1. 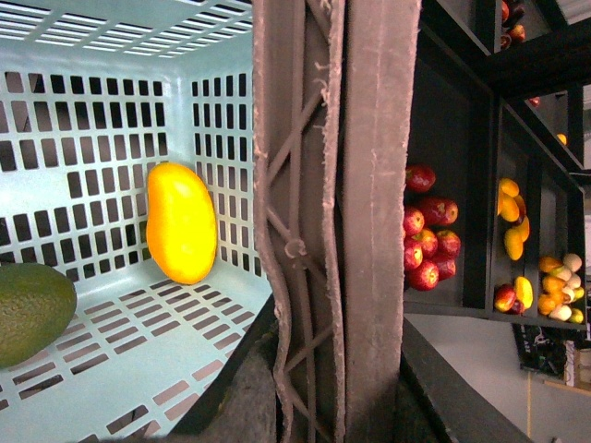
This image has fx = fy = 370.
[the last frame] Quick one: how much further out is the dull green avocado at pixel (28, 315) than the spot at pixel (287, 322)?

15.6 centimetres.

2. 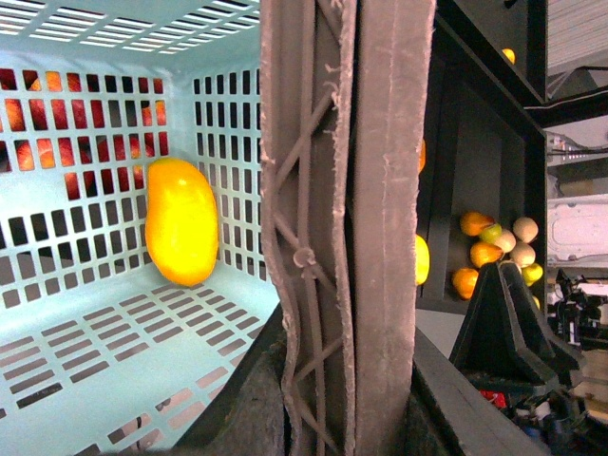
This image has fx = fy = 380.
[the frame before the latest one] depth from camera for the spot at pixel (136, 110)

31.5 centimetres.

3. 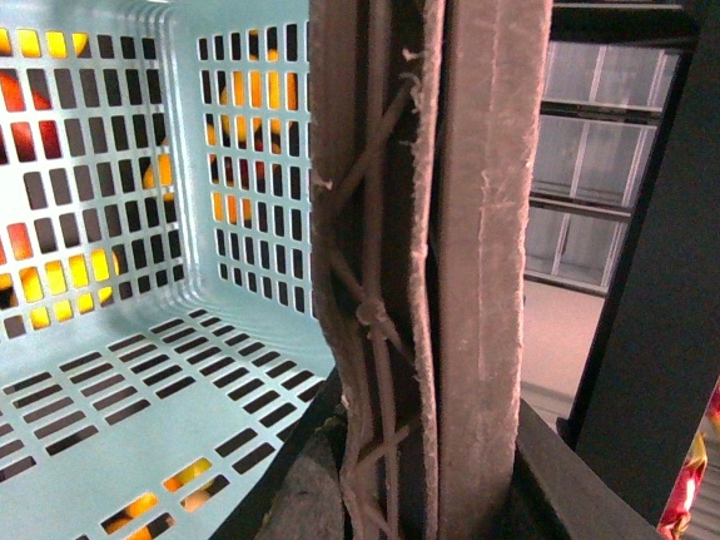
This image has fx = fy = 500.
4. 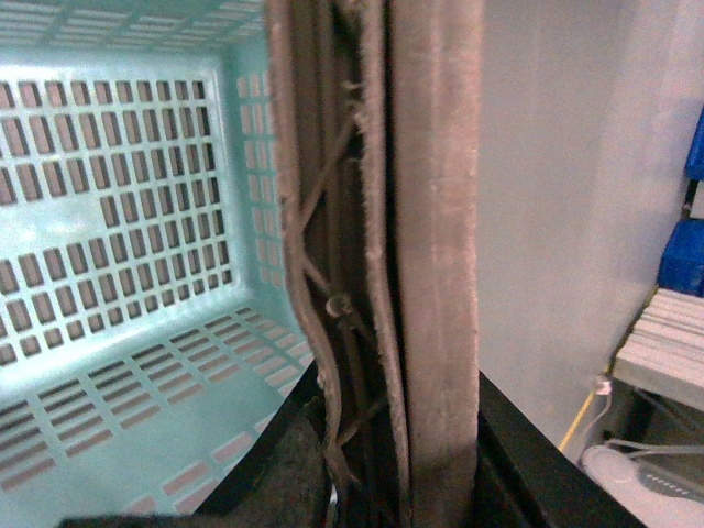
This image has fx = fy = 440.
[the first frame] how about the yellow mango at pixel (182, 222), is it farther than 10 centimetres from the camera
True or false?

True.

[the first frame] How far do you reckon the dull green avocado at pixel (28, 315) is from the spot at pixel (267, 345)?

22.6 centimetres.

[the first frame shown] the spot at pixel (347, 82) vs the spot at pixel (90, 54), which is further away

The spot at pixel (90, 54).

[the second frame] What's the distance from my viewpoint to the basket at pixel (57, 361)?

26.2 centimetres.

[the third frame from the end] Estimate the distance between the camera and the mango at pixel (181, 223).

32.2 centimetres.

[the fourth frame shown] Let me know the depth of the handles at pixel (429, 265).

7.2 centimetres.

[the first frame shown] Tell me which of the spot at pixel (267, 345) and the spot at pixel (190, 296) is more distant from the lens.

The spot at pixel (190, 296).

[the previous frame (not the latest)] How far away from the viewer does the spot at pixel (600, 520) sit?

6.2 centimetres.

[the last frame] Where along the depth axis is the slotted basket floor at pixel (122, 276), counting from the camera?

32.3 centimetres.

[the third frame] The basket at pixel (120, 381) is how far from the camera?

31.5 centimetres.

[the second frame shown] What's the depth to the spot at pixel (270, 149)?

7.3 centimetres.

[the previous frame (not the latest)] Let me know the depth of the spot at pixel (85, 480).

25.0 centimetres.

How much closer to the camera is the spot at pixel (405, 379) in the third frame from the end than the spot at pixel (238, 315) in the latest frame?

30.5 centimetres.

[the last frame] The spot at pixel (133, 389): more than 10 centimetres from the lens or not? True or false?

True.

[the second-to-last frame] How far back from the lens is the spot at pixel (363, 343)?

7.6 centimetres.

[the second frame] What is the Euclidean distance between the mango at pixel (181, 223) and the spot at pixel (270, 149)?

26.7 centimetres.

